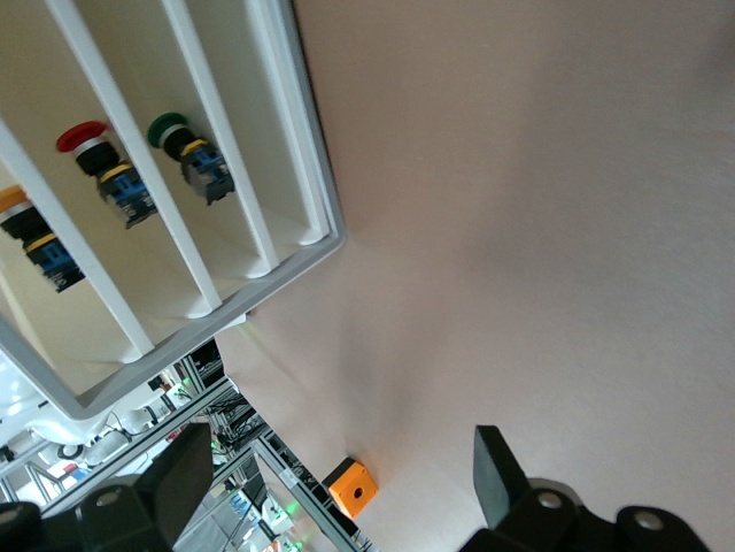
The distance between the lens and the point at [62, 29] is 0.26 m.
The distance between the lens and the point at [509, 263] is 0.33 m.
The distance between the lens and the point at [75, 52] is 0.27 m.
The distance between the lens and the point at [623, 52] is 0.21 m.
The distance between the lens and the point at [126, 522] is 0.09 m.
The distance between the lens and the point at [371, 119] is 0.35 m.
